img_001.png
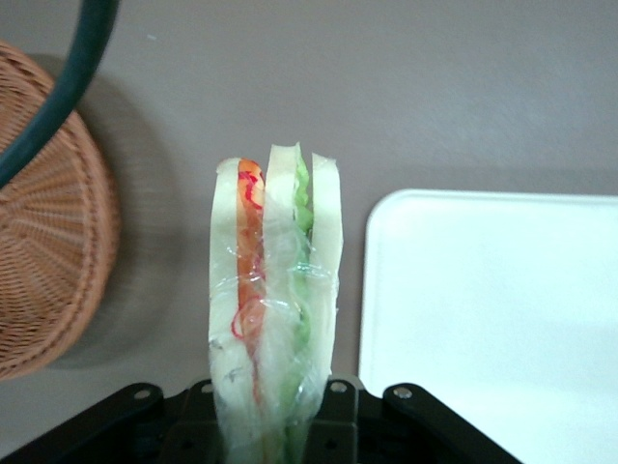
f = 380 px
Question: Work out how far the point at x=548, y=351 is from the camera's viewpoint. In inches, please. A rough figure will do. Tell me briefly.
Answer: It's about 12 inches away.

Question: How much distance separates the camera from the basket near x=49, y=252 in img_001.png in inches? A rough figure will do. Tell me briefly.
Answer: Estimated at 13 inches.

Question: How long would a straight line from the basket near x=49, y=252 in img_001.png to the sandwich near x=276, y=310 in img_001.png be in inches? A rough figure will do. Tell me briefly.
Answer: I'd say 12 inches.

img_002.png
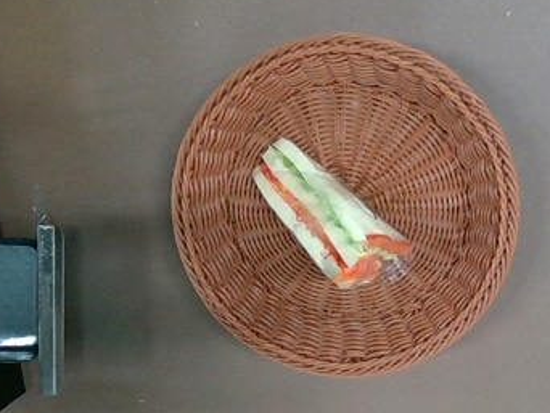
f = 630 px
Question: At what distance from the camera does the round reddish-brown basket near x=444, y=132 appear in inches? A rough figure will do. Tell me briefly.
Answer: Somewhere near 21 inches.

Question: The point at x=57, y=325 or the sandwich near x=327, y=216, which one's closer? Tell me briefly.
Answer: It's the sandwich near x=327, y=216.

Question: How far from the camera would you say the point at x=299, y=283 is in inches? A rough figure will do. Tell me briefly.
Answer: About 23 inches.

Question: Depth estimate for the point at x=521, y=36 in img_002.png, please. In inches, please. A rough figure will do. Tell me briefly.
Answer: It's about 20 inches away.

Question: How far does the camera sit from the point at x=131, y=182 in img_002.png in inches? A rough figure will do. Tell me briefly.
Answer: I'd say 24 inches.

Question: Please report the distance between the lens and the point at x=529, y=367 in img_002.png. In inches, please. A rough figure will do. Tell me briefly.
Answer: Roughly 23 inches from the viewpoint.

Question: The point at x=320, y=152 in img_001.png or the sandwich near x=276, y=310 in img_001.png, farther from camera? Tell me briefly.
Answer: The point at x=320, y=152 in img_001.png is further away.

